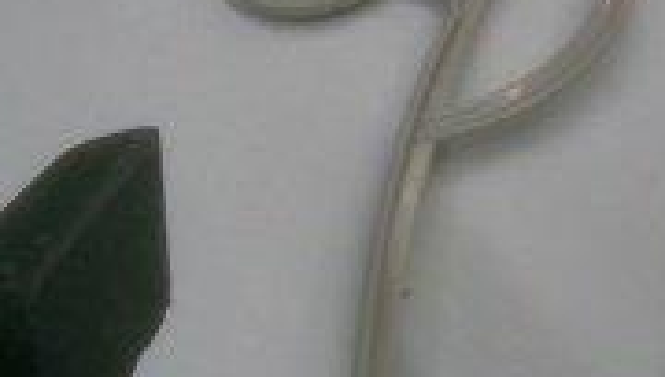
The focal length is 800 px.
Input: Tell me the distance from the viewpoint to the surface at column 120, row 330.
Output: 0.086 m.
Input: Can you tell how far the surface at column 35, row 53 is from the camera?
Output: 0.251 m.
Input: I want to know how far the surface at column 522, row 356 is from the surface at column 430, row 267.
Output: 0.031 m.
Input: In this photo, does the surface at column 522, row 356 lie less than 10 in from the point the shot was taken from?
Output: Yes.
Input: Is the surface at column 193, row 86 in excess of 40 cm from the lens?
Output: No.
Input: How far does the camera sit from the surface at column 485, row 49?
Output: 0.231 m.
